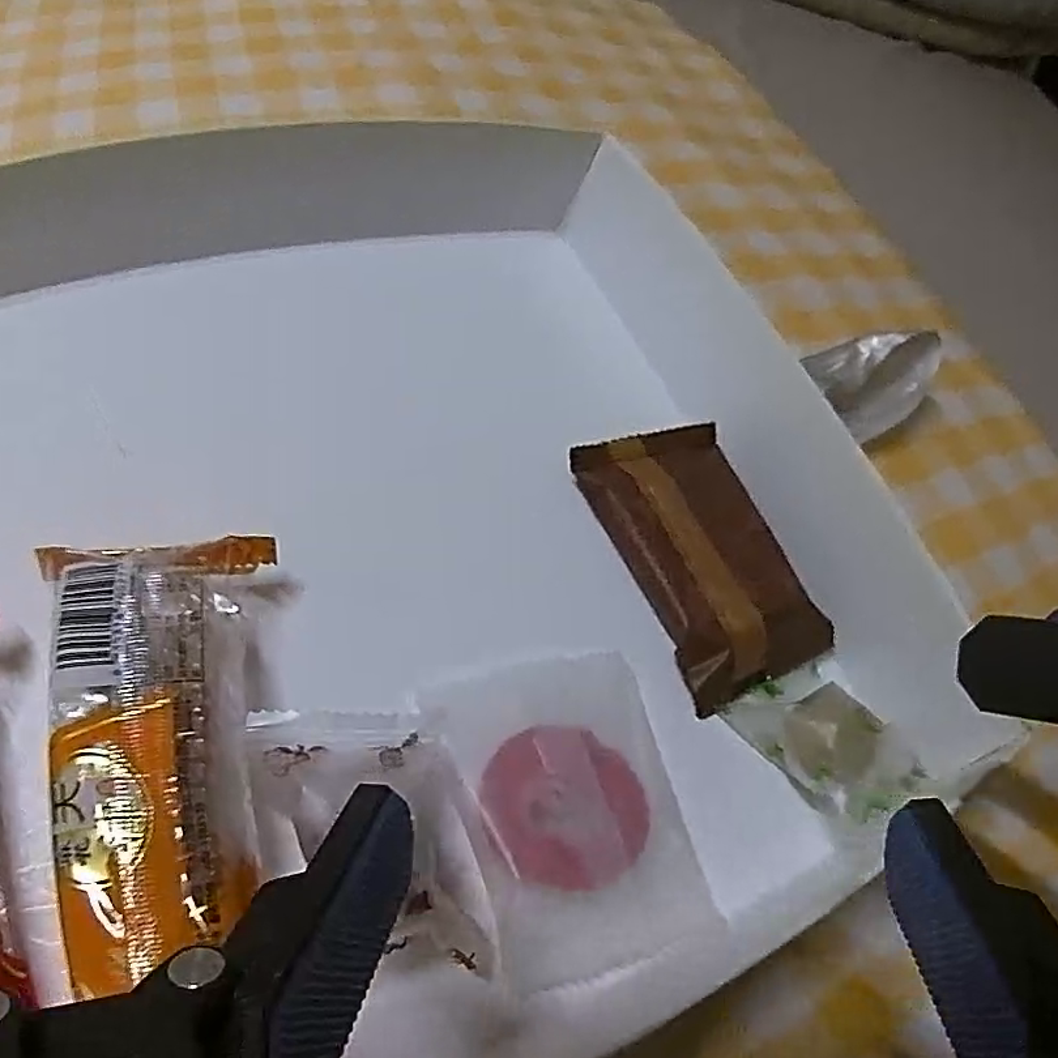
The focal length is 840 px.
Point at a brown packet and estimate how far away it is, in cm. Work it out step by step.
Position in the image: (705, 568)
Edge pixels: (640, 434), (771, 681)
Apparent size = √((771 - 640)² + (681 - 434)²) = 280 px
True size ≈ 7.7 cm
Distance = focal length · true size / apparent size = 840 · 7.7 / 280 = 23.1 cm
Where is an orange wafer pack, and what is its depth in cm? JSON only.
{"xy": [149, 741], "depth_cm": 13.4}
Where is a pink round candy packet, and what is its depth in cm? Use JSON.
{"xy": [564, 814], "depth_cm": 17.8}
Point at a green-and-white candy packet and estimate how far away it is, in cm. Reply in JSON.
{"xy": [835, 741], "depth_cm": 20.5}
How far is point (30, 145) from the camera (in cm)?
21.3
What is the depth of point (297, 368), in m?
0.20
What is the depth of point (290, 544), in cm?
18.1
